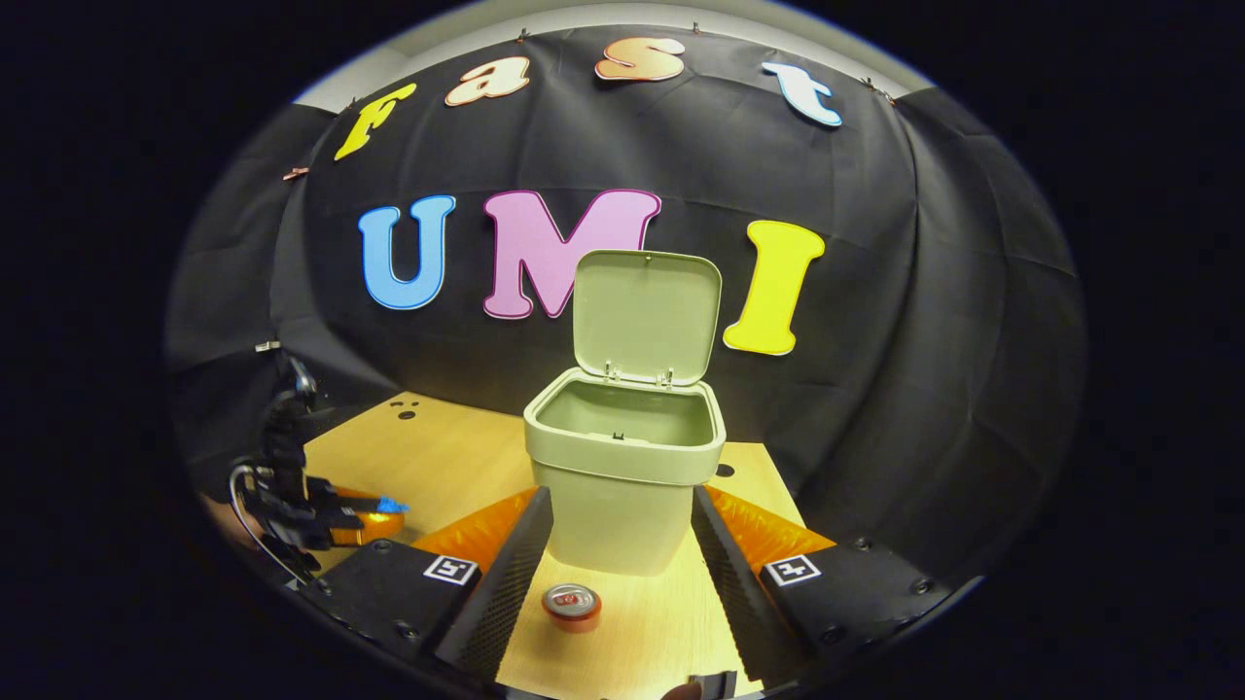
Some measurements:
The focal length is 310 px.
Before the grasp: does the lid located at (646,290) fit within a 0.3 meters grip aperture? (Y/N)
Y.
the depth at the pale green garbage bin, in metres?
Around 0.26 meters.
